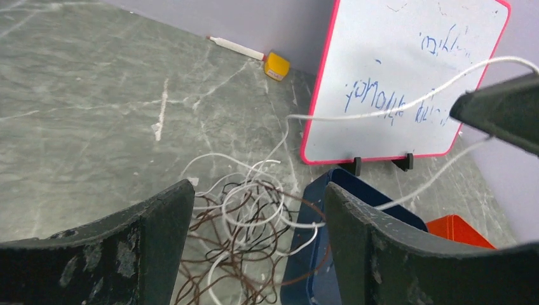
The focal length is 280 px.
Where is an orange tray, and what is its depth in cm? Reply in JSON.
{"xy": [450, 227], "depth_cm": 44.0}
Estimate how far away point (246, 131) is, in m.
0.405
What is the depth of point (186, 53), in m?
0.426
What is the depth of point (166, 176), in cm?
31.2
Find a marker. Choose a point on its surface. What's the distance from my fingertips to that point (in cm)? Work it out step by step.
Where the fingertips would meet: at (257, 186), depth ≈ 14.9 cm
Marker: at (223, 42), depth ≈ 47.1 cm
Ahead = object depth − fingertip depth = 47.1 − 14.9 = 32.2 cm
Right of the fingertips ≈ -7.2 cm
Down from the fingertips ≈ -20.9 cm
Distance = √(ahead² + right² + down²) = √(32.2² + (-7.2)² + (-20.9)²) = 39.1 cm
